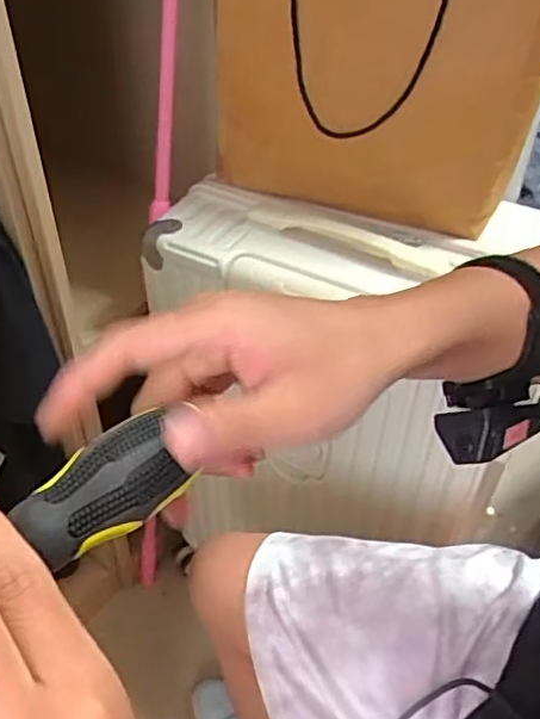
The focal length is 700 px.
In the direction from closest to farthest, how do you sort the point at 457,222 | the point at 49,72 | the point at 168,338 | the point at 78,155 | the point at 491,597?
the point at 168,338
the point at 491,597
the point at 457,222
the point at 49,72
the point at 78,155

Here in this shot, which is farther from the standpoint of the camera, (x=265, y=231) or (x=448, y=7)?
(x=265, y=231)

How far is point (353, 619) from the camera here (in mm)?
585

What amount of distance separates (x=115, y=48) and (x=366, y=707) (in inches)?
32.11

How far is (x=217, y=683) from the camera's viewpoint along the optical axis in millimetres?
982

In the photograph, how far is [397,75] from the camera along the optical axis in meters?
0.681

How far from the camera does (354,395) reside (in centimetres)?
26.6

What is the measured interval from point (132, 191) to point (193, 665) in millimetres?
761

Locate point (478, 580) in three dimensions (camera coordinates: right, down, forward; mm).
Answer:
(175, 186, 593)

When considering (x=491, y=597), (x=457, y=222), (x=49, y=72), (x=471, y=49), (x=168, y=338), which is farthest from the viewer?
(x=49, y=72)

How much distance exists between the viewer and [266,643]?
2.005 ft

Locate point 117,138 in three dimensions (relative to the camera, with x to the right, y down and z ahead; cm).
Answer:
(-23.2, -33.4, 105.4)

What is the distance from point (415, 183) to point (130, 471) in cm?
56.2

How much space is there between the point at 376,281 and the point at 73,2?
468 millimetres

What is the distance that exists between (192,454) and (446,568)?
17.69 inches

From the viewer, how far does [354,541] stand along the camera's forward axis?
0.639 metres

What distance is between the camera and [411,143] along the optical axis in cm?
68.8

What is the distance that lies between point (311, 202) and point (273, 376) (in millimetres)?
528

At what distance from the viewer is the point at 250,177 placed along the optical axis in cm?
77.4

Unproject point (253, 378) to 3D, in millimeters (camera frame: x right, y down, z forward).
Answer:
(-6, 7, 255)

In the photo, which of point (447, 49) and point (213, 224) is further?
point (213, 224)

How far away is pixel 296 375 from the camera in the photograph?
25.4 centimetres

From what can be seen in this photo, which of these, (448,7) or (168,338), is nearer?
(168,338)
